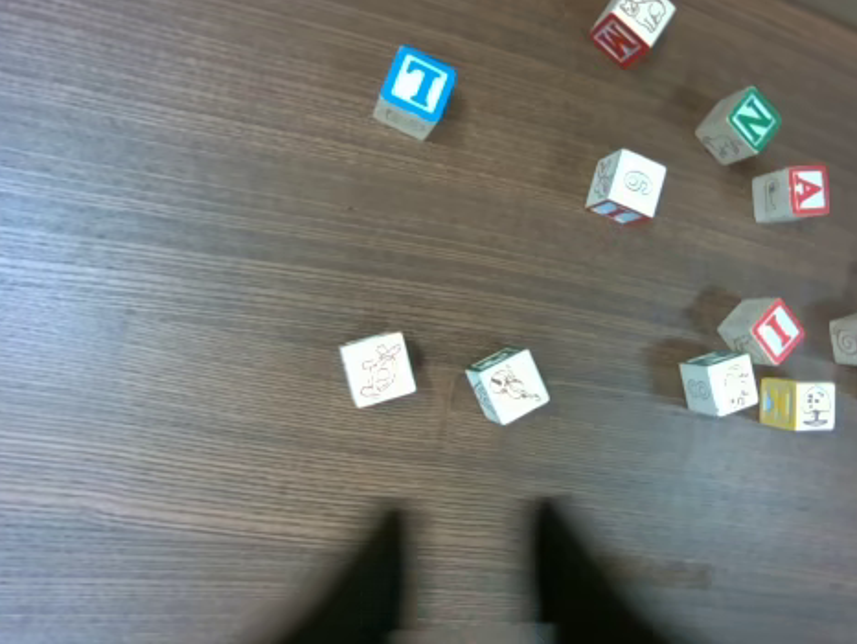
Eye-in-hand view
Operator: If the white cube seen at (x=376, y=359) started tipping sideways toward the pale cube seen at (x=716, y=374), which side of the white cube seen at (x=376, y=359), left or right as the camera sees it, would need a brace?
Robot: Right
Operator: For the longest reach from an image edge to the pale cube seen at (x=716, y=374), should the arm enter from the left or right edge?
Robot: Left
